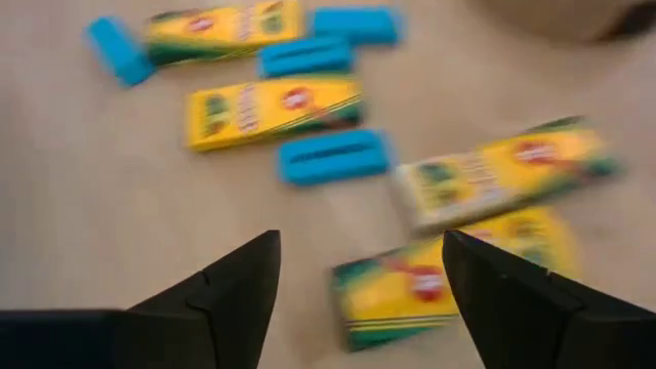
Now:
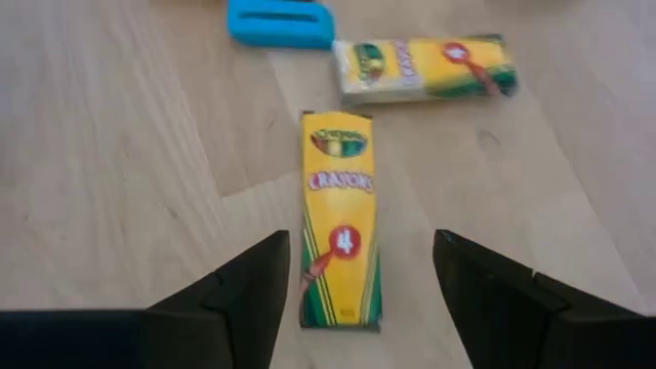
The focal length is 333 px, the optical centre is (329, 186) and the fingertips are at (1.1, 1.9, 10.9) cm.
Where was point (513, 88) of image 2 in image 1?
[612, 175]
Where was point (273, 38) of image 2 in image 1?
[328, 175]
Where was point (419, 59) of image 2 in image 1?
[497, 170]
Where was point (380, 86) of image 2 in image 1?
[458, 210]
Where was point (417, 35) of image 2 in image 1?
[486, 139]
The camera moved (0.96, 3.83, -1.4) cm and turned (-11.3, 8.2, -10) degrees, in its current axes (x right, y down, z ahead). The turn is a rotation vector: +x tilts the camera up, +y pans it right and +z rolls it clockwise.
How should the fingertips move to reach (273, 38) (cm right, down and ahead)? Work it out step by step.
In image 1: (328, 175)
Lens distortion: small
With the camera's turn undone = (328, 175) rotated by (11.3, -8.2, 10) degrees = (287, 103)
Parallax in y = 103 − 38 = 65 px
Pixels from centre = 103 − 186 = -83 px
Depth = (focal length × move down − pixels from centre × move ahead) ÷ parallax = (333 × 3.83 − (-83) × (-1.4)) ÷ 65 = (1275.39 − 116.2) ÷ 65 = 1159.19 ÷ 65 = 17.8 cm
Right of the camera = (x − centre x) × depth ÷ focal length = (273 − 329) × 17.8 ÷ 333 = -3.0 cm
Down from the camera = (y − centre y) × depth ÷ focal length = (38 − 186) × 17.8 ÷ 333 = -7.9 cm
From the fingertips = (right, down, depth) − fingertips = (-3.0, -7.9, 17.8) − (1.1, 1.9, 10.9) = (-4.1, -9.8, 6.9) cm
Between the fingers? no
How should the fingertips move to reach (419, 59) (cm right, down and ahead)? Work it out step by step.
In image 1: (497, 170)
Lens distortion: small
With the camera's turn undone = (497, 170) rotated by (11.3, -8.2, 10) degrees = (449, 131)
Parallax in y = 131 − 59 = 72 px
Pixels from centre = 131 − 186 = -55 px
Depth = (focal length × move down − pixels from centre × move ahead) ÷ parallax = (333 × 3.83 − (-55) × (-1.4)) ÷ 72 = (1275.39 − 77) ÷ 72 = 1198.39 ÷ 72 = 16.6 cm
Right of the camera = (x − centre x) × depth ÷ focal length = (419 − 329) × 16.6 ÷ 333 = 4.5 cm
Down from the camera = (y − centre y) × depth ÷ focal length = (59 − 186) × 16.6 ÷ 333 = -6.3 cm
From the fingertips = (right, down, depth) − fingertips = (4.5, -6.3, 16.6) − (1.1, 1.9, 10.9) = (3.4, -8.2, 5.7) cm
Between the fingers? no
